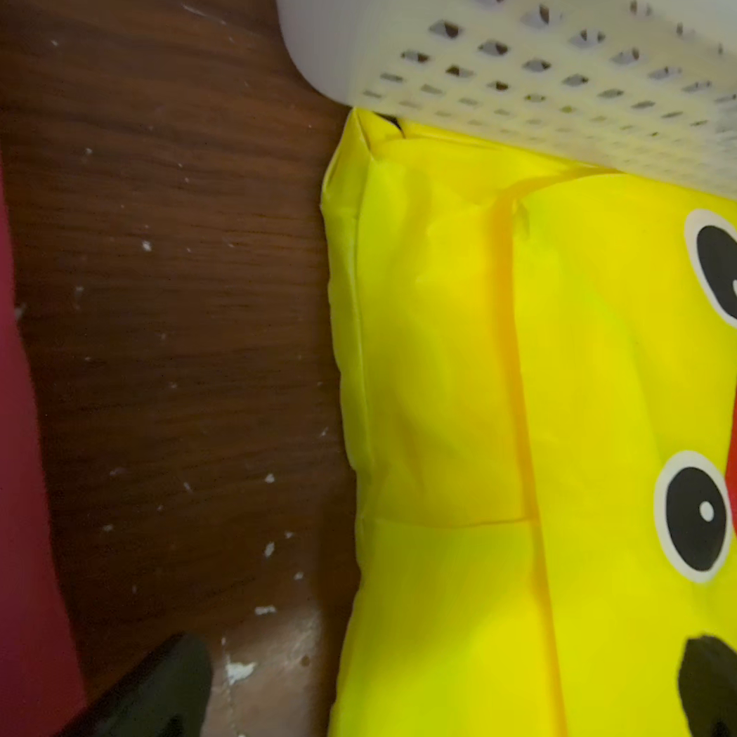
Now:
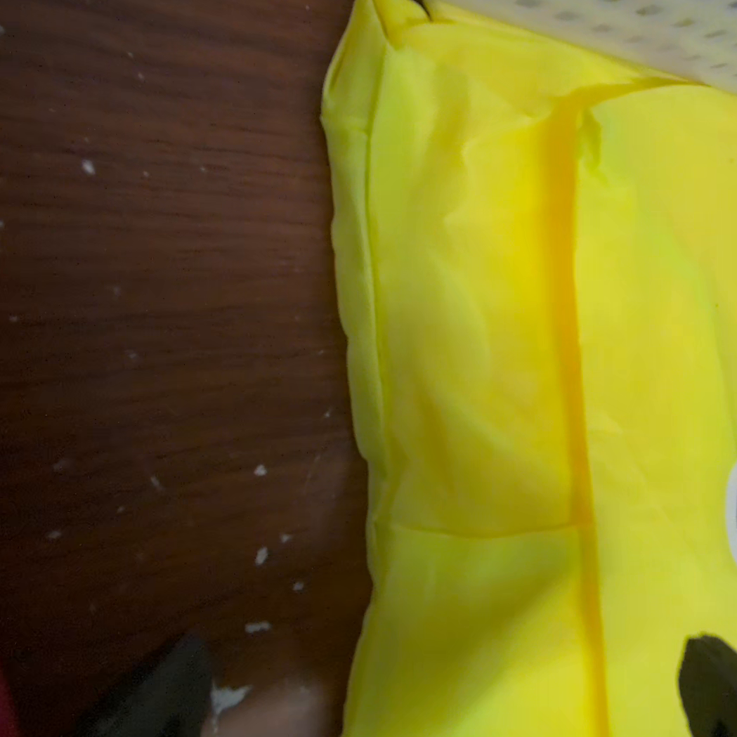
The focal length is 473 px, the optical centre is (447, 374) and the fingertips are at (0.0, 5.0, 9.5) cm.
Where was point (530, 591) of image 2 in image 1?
[490, 573]
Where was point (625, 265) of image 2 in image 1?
[556, 312]
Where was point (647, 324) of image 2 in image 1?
[576, 358]
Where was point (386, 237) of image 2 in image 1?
[370, 294]
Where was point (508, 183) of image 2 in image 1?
[462, 252]
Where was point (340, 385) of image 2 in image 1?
[334, 409]
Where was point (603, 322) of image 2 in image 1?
[540, 358]
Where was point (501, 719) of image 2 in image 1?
[469, 676]
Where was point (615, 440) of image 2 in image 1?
[555, 451]
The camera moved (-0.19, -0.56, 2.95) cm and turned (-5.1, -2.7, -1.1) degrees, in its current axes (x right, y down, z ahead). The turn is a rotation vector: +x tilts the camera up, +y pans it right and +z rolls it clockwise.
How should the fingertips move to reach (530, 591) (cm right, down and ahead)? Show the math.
In image 1: (490, 573)
Lens distortion: small
With the camera's turn undone = (490, 573) rotated by (5.1, 2.7, 1.1) degrees = (507, 527)
Shift in y = 527 - 591 = -64 px
Pixels from centre = 527 - 374 = 153 px
Depth = (focal length * move down - pixels from centre * move ahead) / shift = (473 * (-0.56) - 153 * 2.95) / (-64) = (-264.88 - 451.35) / (-64) = -716.23 / (-64) = 11.2 cm
Right of the camera ≈ 2.0 cm
Down from the camera ≈ 4.8 cm
Offset = (right, down, depth) - fingertips = (2.0, 4.8, 11.2) - (0.0, 5.0, 9.5) = (2.0, -0.2, 1.7) cm
Between the fingers? no
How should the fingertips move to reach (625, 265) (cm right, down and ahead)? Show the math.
In image 1: (556, 312)
Lens distortion: small
With the camera's turn undone = (556, 312) rotated by (5.1, 2.7, 1.1) degrees = (583, 270)
Shift in x = 583 - 625 = -42 px
Pixels from centre = 583 - 447 = 136 px
Depth = (focal length * move right - pixels from centre * move ahead) / shift = (473 * (-0.19) - 136 * 2.95) / (-42) = (-89.87 - 401.2) / (-42) = -491.07 / (-42) = 11.7 cm
Right of the camera ≈ 4.4 cm
Down from the camera ≈ -2.5 cm
Offset = (right, down, depth) - fingertips = (4.4, -2.5, 11.7) - (0.0, 5.0, 9.5) = (4.4, -7.5, 2.2) cm
Between the fingers? no
